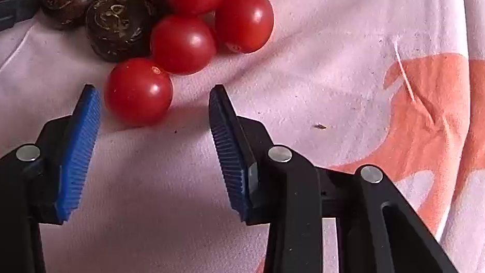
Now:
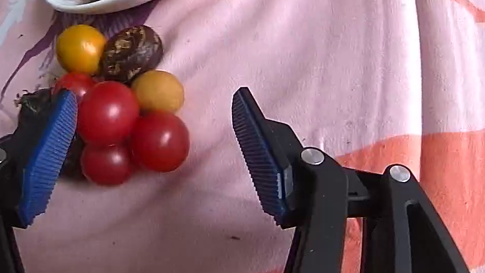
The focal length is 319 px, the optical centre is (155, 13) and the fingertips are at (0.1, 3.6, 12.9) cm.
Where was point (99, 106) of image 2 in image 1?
out of view
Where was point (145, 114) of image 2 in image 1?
out of view
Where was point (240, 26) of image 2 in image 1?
out of view
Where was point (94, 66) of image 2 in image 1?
out of view
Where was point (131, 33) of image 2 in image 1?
out of view
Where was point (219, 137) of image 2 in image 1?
[296, 29]
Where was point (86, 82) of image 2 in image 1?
out of view
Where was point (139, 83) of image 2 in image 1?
out of view
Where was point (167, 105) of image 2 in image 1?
out of view
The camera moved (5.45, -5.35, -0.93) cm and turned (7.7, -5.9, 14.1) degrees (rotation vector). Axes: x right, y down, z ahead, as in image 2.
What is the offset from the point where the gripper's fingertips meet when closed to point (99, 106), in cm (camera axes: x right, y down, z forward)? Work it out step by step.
Match in image 1: out of view, so can't triangulate
Depth: about 13.8 cm
Right of the camera: about -2.5 cm
Down from the camera: about 4.2 cm
From the fingertips = (right, down, depth) - fingertips = (-2.5, 4.2, 13.8) - (0.1, 3.6, 12.9) = (-2.6, 0.6, 0.9) cm
Between the fingers? maybe
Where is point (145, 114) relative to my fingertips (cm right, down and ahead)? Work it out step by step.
Match in image 1: out of view, so can't triangulate
Depth: about 15.0 cm
Right of the camera: about -0.5 cm
Down from the camera: about 4.9 cm
From the fingertips = (right, down, depth) - fingertips = (-0.5, 4.9, 15.0) - (0.1, 3.6, 12.9) = (-0.6, 1.3, 2.1) cm
Between the fingers? no
